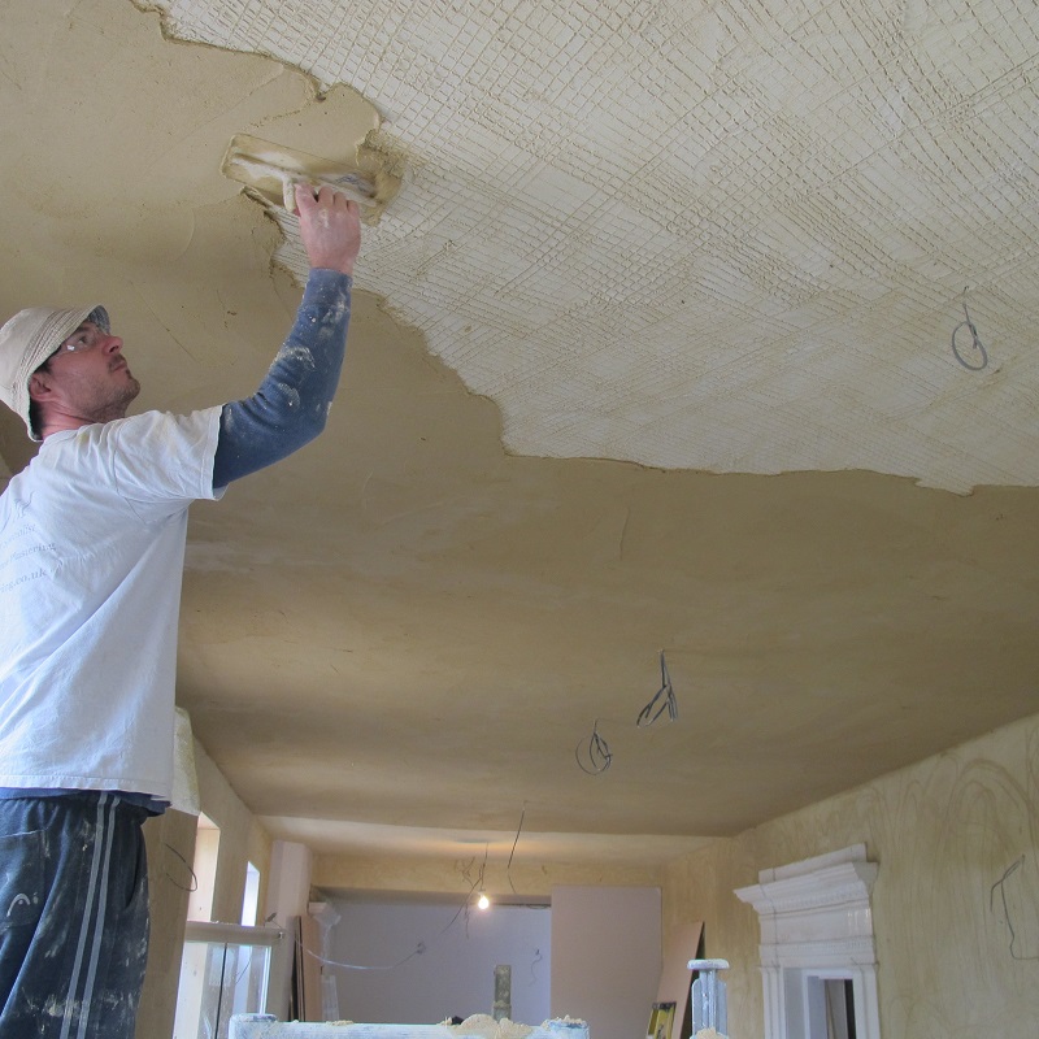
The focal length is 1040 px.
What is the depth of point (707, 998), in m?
3.79
